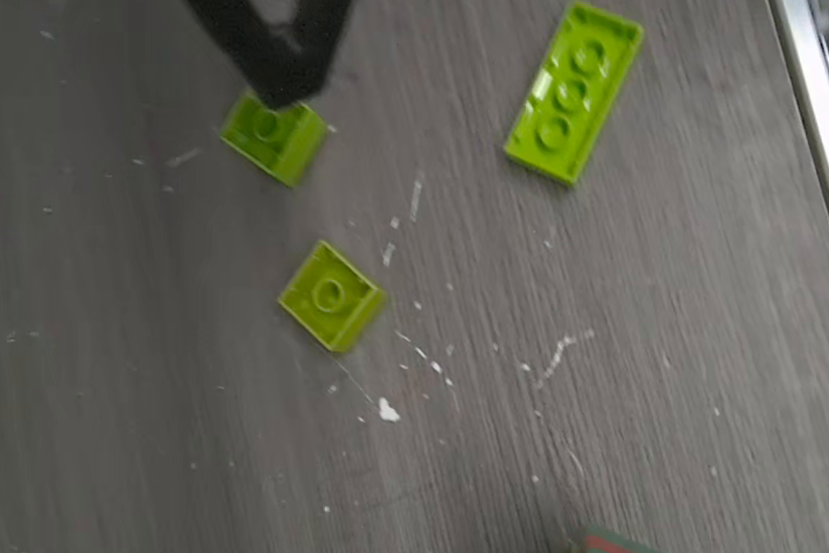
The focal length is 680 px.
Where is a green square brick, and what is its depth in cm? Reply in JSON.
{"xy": [276, 137], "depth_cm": 29.2}
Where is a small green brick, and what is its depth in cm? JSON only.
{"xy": [598, 40], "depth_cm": 27.3}
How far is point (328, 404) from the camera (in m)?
0.302
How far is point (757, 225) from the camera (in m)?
0.267
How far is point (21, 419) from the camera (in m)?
0.337
